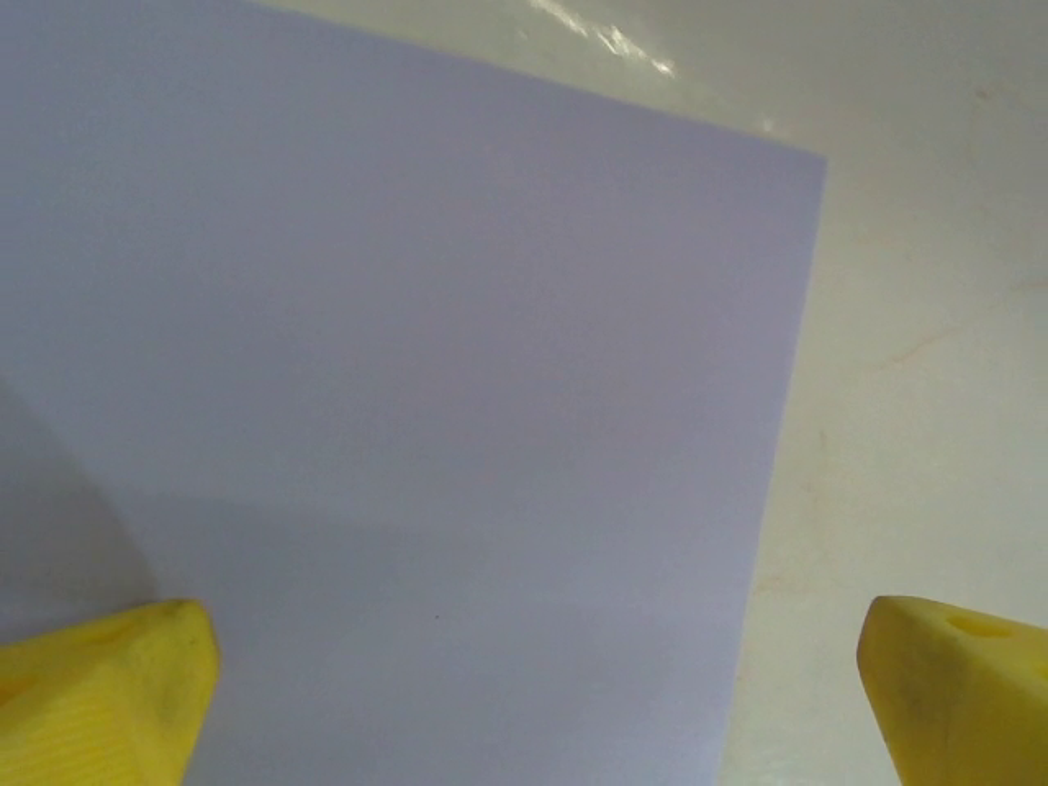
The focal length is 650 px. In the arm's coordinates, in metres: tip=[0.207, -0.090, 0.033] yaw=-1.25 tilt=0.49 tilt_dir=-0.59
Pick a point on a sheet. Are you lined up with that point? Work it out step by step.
Sheet: pixel (426, 410)
Going straight down, the gripper lands at: (490, 576)
Error right in the image ≈ -0.010 m
Error up in the image ≈ 0.031 m
Image right, in the arm's axes = (cos(yaw), sin(yaw)) = (cos(-1.25), sin(-1.25)) = (0.315, -0.949)
Image up, in the arm's axes = (-sin(yaw), cos(yaw)) = (0.949, 0.315)
Move = error right × image right + error up × image up = -0.010 × (0.315, -0.949) + 0.031 × (0.949, 0.315) = (0.026, 0.019) m
Target = tip + move = (0.207, -0.090) + (0.026, 0.019) = (0.233, -0.071) m
Length of the move = √(0.026² + 0.019²) = 0.032 m
Lined up (within 0.02 m)? 0.032 ≥ 0.02, so no
